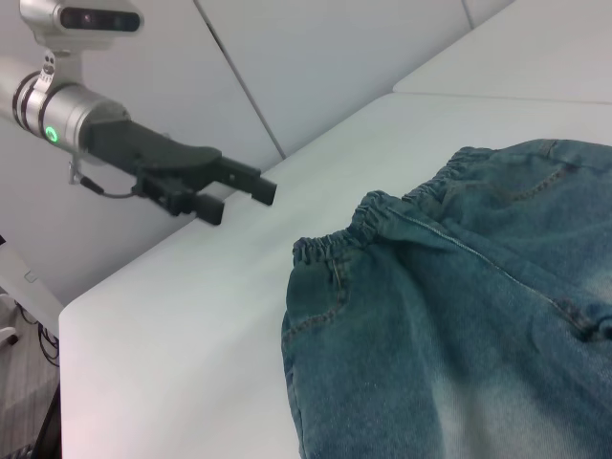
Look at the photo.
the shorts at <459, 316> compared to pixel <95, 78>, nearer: The shorts at <459, 316>
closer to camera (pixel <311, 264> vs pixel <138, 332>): Pixel <311, 264>
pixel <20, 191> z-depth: 76.1 centimetres
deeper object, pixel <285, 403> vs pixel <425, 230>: Pixel <425, 230>
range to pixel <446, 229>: 48.6 centimetres
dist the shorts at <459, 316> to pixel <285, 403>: 14.0 centimetres
